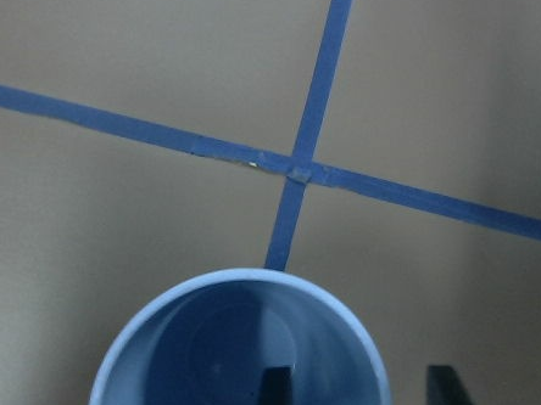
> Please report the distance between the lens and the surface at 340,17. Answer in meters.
Looks like 0.276 m.
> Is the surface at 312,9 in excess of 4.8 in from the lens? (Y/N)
Y
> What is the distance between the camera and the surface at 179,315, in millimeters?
Depth: 243 mm.
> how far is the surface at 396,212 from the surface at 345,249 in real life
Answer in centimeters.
They're about 3.1 cm apart.
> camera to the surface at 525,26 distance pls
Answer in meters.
0.283 m, roughly.
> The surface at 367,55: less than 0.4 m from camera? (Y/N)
Y
